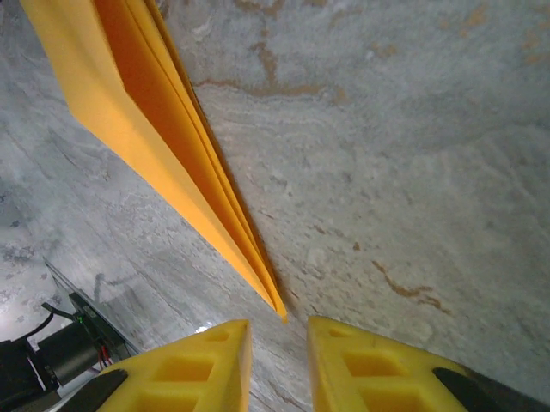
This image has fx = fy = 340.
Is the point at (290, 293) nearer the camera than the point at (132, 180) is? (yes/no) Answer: Yes.
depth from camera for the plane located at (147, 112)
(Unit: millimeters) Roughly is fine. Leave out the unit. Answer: 100
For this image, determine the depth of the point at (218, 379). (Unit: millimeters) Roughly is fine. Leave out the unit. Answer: 61
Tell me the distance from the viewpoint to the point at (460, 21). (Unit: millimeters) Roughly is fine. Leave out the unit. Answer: 42
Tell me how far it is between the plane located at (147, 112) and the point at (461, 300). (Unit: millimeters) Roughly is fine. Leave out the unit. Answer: 94
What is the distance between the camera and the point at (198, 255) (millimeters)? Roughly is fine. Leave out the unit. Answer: 129
